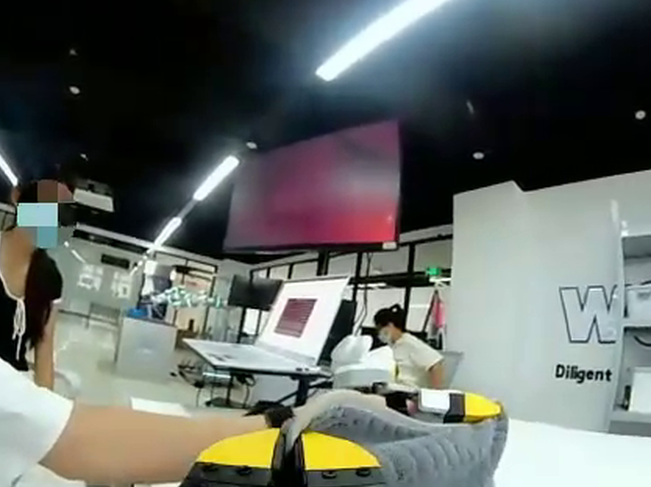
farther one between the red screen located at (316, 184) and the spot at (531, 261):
The spot at (531, 261).
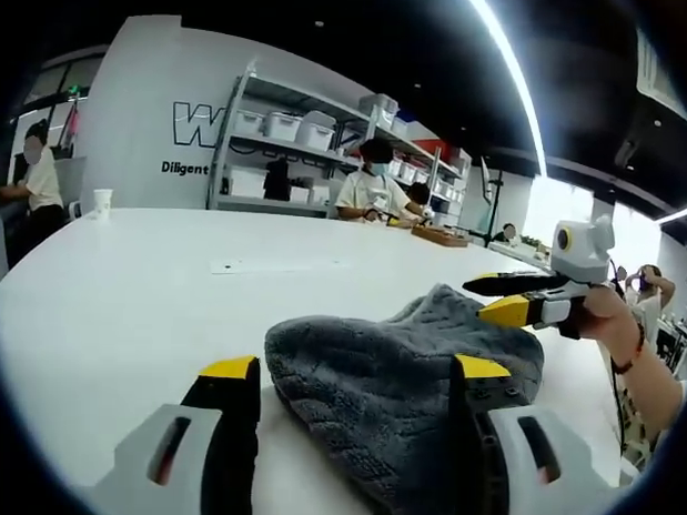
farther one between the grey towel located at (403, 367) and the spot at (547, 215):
The spot at (547, 215).
